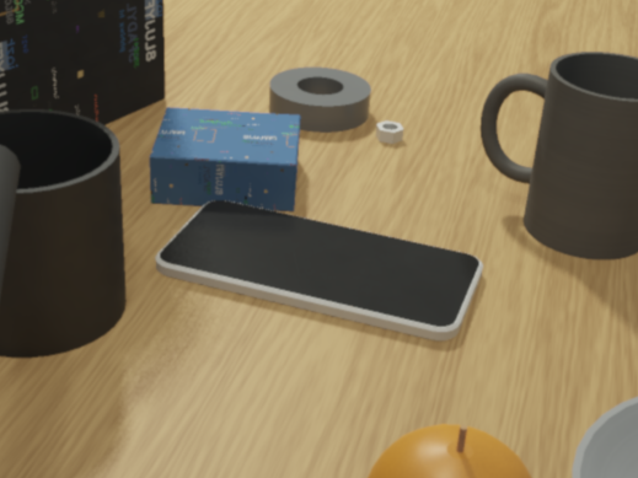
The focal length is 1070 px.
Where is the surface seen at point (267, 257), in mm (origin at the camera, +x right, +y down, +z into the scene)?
(-27, 10, 556)

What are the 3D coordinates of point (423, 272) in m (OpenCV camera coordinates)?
(0.054, 0.017, 0.552)

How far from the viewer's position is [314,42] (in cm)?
86.2

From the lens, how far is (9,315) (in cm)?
47.3

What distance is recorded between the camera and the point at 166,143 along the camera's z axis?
615mm

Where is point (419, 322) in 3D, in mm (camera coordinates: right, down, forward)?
(48, 40, 512)

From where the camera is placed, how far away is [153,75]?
0.73 metres

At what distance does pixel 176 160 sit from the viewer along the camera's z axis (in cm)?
60.1

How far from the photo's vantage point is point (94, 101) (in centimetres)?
68.6

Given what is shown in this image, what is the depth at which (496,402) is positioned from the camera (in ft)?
1.56

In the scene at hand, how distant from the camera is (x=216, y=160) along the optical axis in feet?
1.97

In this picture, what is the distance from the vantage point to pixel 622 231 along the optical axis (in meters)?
0.58
